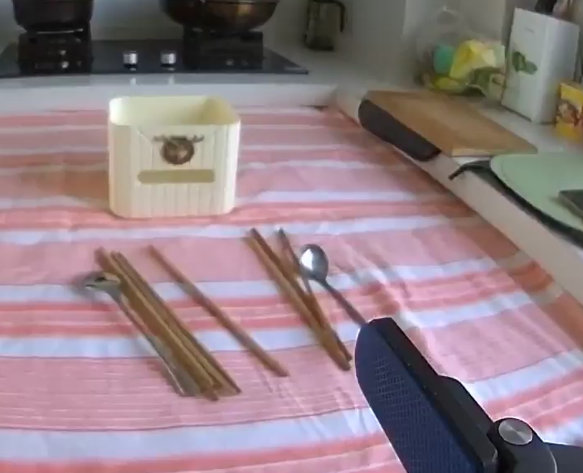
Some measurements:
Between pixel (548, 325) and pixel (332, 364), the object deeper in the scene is pixel (548, 325).
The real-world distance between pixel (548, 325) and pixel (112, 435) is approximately 0.470 meters.
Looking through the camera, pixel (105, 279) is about 0.499 meters away.
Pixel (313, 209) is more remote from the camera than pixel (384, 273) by 0.115 meters.
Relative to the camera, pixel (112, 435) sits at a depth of 0.341 meters.
